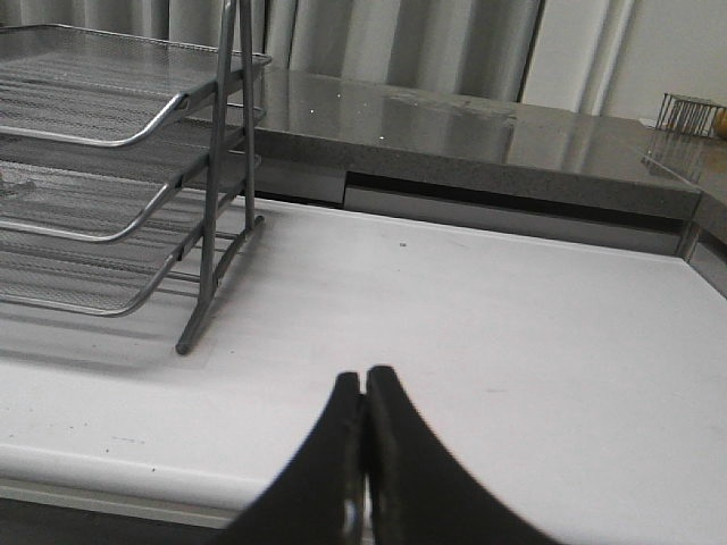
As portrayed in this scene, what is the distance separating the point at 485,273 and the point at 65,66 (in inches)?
19.91

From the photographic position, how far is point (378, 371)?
0.353 ft

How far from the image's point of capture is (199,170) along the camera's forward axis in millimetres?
430

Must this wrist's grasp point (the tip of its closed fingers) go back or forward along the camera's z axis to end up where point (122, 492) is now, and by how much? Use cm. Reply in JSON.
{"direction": "forward", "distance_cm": 21.0}

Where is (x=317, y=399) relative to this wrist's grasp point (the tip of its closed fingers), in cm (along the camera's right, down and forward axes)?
(-3.4, 6.9, 28.7)

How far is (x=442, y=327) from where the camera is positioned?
51.4cm

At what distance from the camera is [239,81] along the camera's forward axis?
0.502 m

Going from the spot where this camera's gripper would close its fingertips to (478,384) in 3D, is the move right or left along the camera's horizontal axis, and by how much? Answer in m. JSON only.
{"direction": "right", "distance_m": 0.091}

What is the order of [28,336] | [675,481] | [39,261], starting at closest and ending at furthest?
[675,481]
[28,336]
[39,261]

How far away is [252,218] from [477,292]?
0.838ft

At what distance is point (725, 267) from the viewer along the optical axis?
671 mm

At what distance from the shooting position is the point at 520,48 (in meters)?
1.219

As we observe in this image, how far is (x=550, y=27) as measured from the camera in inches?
47.20

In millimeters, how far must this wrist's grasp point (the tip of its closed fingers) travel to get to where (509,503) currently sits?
268

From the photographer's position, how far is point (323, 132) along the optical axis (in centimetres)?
73.7

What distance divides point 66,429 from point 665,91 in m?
1.303

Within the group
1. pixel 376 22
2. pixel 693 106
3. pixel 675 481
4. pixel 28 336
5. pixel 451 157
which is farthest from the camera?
pixel 376 22

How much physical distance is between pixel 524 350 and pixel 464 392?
9.6cm

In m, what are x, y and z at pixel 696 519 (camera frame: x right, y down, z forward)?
(0.209, 0.161, 0.349)

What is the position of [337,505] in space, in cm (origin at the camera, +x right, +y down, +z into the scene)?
(-0.3, 2.9, 6.7)

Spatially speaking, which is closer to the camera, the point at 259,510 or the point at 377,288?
the point at 259,510

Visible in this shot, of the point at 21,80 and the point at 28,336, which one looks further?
the point at 21,80

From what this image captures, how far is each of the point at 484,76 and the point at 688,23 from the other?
420mm

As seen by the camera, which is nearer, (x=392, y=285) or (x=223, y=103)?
(x=223, y=103)

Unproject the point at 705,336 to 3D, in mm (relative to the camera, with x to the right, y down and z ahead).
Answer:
(347, 78, 567)

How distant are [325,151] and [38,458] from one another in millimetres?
483

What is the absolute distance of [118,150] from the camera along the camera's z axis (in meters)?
0.355
